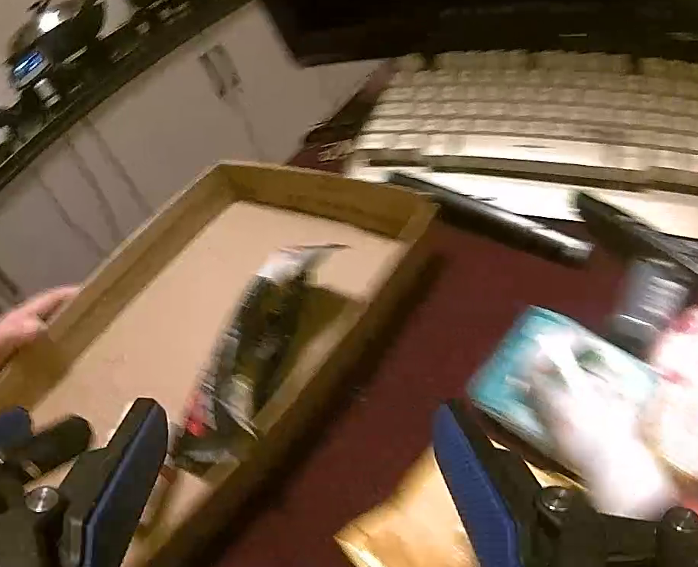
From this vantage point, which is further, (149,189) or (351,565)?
(149,189)

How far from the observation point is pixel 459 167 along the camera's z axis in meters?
0.306

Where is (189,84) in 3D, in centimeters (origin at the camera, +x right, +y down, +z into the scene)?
(-38.2, -49.2, 103.7)

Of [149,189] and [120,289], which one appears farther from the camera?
[149,189]

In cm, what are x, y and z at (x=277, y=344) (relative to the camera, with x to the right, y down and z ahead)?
(-3.5, 3.0, 22.8)

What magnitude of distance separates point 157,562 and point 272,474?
0.070 metres

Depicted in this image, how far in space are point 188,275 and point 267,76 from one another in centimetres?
107.1

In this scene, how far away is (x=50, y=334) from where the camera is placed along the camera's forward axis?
0.290 m

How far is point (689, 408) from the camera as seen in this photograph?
0.457 ft

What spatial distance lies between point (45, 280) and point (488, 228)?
36.00 inches

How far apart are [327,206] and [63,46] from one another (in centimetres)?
101.6

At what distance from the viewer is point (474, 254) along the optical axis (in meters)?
0.270

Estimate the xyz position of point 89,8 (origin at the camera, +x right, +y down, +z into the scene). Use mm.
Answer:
(-615, -676, 875)

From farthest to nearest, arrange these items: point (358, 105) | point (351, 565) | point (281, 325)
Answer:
point (358, 105)
point (281, 325)
point (351, 565)

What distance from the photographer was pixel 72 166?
0.842 meters

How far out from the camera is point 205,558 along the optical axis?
0.611 ft

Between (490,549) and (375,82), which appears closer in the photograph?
(490,549)

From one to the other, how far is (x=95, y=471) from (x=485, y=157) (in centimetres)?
27.9

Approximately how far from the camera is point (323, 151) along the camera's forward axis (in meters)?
0.403

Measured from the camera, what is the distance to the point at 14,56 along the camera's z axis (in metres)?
0.827

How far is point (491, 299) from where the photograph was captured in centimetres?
24.6

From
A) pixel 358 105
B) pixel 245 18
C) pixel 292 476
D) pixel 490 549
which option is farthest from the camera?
pixel 245 18

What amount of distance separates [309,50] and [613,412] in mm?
399
